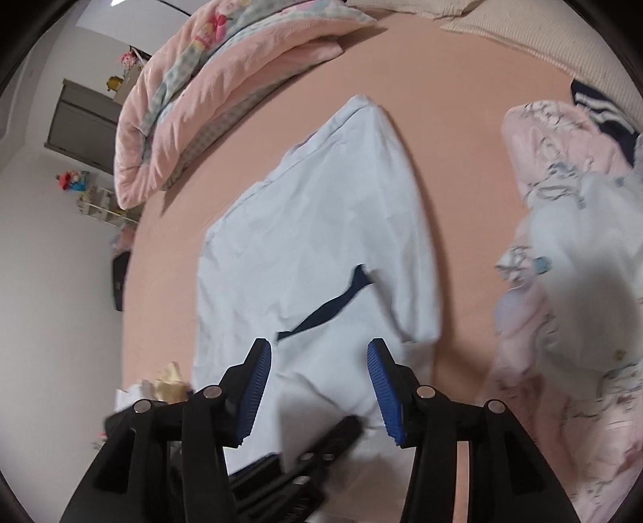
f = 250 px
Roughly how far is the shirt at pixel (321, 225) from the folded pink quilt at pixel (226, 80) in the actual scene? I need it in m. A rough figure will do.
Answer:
0.47 meters
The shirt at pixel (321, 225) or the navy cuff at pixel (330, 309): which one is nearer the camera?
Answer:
the navy cuff
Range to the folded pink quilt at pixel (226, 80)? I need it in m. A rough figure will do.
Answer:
0.40 meters
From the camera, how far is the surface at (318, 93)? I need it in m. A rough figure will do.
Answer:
0.37 meters
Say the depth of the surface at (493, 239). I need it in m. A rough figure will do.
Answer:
0.16 meters
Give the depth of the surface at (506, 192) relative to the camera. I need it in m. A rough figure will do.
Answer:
0.16 meters
